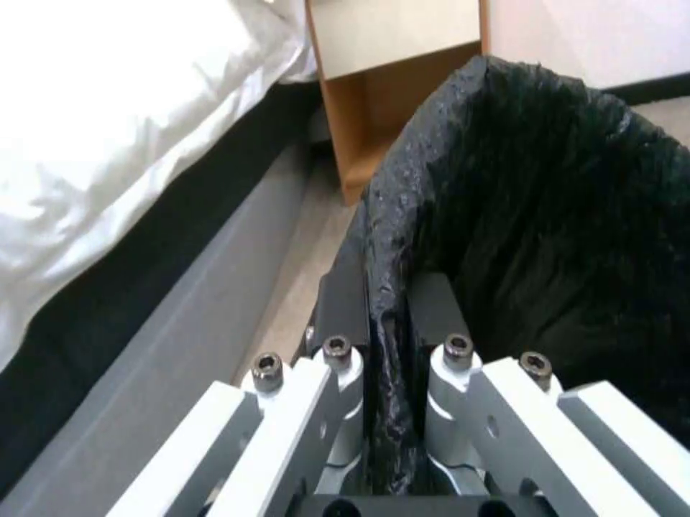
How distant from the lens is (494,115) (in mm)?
151

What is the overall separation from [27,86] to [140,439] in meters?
0.35

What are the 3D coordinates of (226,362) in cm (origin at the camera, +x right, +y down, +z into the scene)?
(-22.4, 13.9, 65.1)

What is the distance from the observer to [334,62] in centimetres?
85.5

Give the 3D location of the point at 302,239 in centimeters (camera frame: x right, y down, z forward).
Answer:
(-12.2, -4.6, 96.3)

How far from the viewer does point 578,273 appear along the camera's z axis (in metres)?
0.20

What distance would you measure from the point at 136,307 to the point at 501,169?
1.682 feet

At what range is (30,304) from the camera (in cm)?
36.1

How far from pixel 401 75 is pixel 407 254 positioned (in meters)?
1.11

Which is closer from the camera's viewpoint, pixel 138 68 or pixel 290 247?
pixel 138 68

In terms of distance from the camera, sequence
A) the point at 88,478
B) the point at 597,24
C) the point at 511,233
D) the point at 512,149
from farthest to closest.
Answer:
the point at 597,24 > the point at 88,478 > the point at 511,233 > the point at 512,149

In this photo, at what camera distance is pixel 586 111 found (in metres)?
0.17

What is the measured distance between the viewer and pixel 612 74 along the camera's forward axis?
96.1 cm

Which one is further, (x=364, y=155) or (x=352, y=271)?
(x=364, y=155)

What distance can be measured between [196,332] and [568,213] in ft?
1.83

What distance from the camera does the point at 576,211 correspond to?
186 mm

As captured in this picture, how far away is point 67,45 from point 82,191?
12.4 centimetres

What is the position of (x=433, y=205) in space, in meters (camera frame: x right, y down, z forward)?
(0.031, -0.016, 0.128)

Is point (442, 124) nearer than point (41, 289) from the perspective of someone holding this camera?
Yes

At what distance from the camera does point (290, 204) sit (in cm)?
98.0

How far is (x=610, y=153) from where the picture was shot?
17.4cm

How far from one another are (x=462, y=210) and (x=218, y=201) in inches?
23.04

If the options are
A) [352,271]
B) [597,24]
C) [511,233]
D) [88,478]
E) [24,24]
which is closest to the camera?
[352,271]
